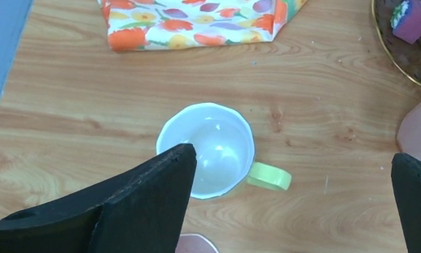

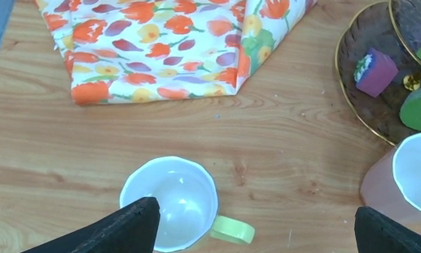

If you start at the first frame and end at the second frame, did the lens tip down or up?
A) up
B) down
A
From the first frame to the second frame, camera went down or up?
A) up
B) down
A
